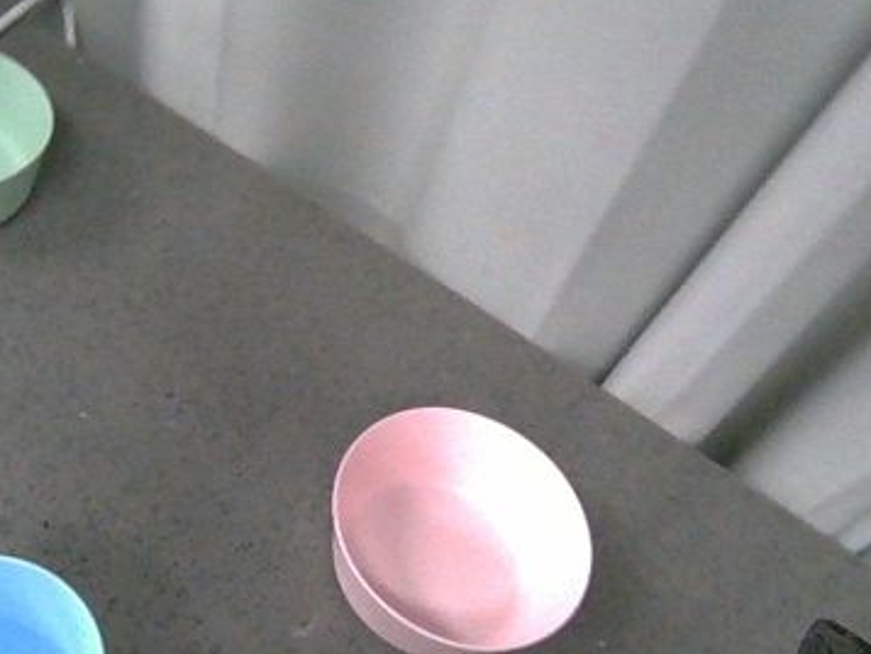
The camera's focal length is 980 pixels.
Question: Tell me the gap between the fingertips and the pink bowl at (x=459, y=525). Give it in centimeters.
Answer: about 38.8 centimeters

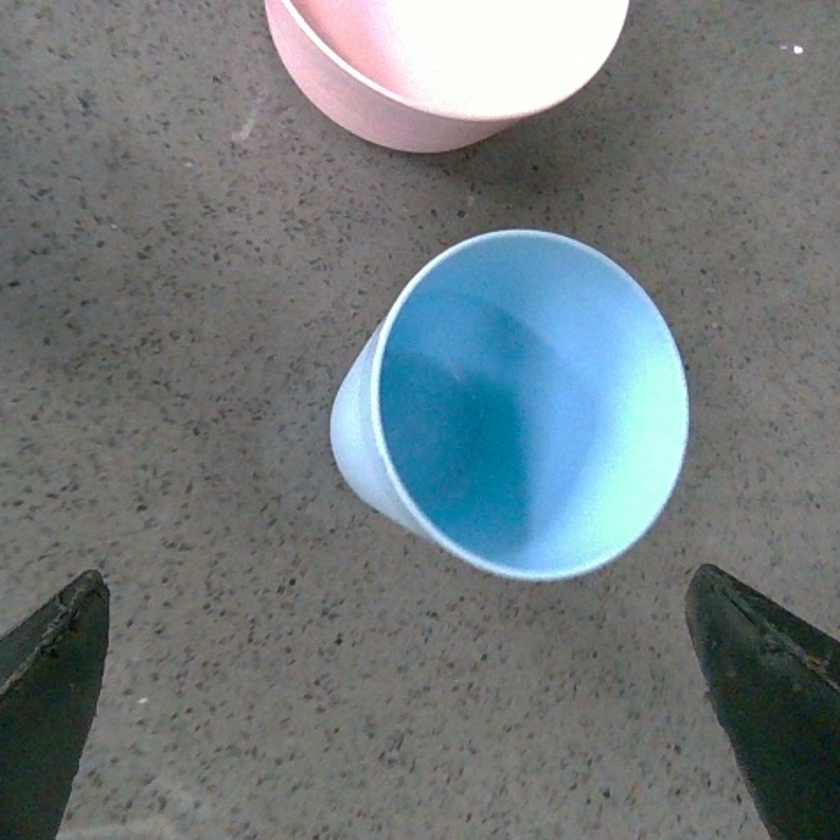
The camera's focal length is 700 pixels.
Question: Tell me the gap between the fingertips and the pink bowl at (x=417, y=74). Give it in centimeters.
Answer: about 20.6 centimeters

